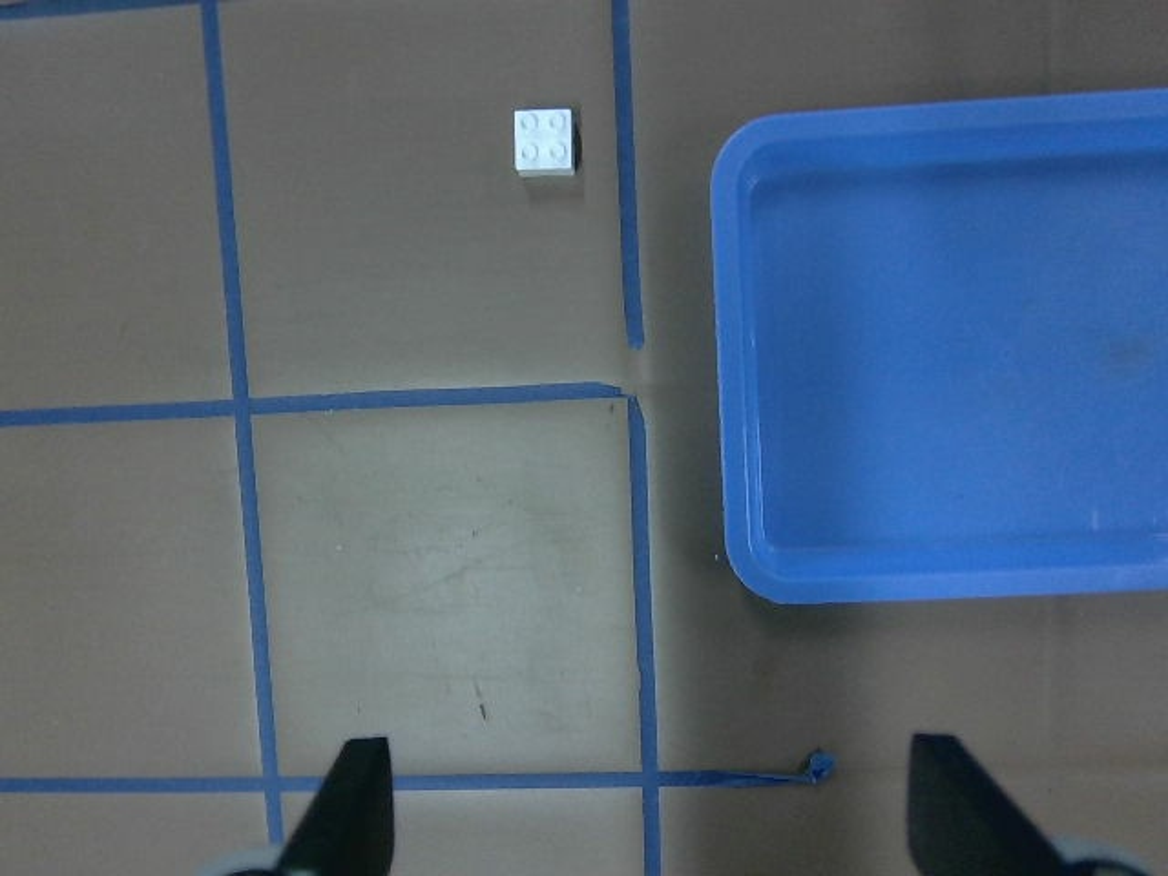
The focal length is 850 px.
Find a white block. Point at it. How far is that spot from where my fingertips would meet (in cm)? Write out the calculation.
Where the fingertips would meet: pixel (654, 745), depth ~ 16.0 cm
White block: pixel (544, 146), depth ~ 48.4 cm
Ahead = object depth - fingertip depth = 48.4 - 16.0 = 32.4 cm
Right of the fingertips ~ -3.8 cm
Down from the fingertips ~ -22.6 cm
Total distance = sqrt(ahead**2 + right**2 + down**2) = sqrt(32.4**2 + (-3.8)**2 + (-22.6)**2) = 39.7 cm
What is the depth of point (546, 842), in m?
0.534
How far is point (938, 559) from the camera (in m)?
0.490
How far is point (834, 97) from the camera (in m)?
0.482
